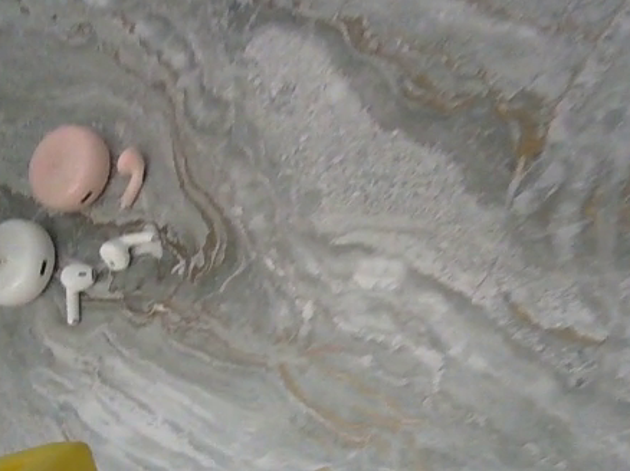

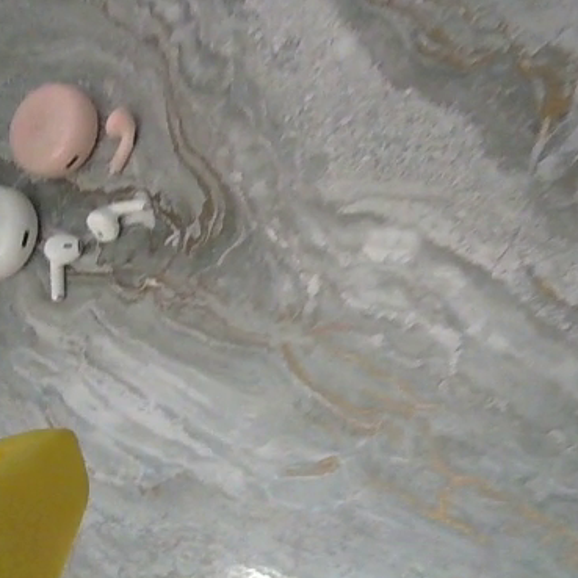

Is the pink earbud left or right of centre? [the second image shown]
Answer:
Left
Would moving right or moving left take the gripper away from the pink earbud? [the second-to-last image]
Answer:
Right
